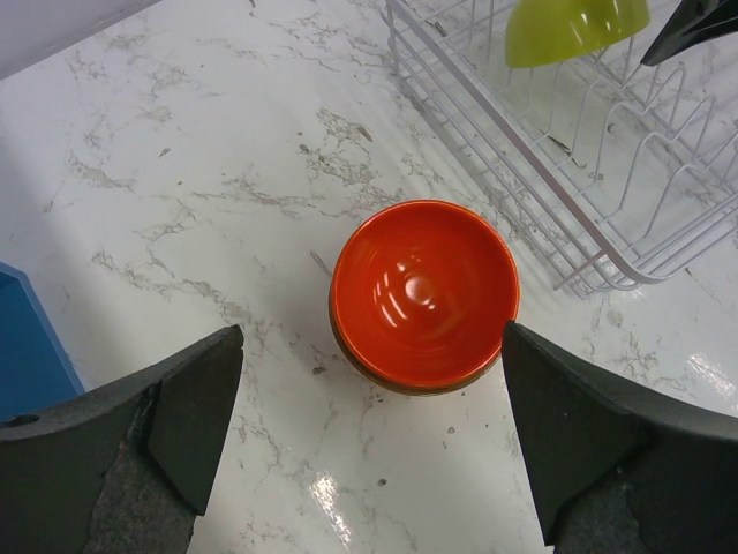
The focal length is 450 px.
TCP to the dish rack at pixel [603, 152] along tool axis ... 27.5 centimetres
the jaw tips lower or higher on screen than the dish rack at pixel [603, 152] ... lower
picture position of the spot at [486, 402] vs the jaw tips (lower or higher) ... lower
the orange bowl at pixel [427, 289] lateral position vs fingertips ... right by 3.5 centimetres
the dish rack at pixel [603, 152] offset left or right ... right by 21.5 centimetres
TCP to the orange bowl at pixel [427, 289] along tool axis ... 10.1 centimetres
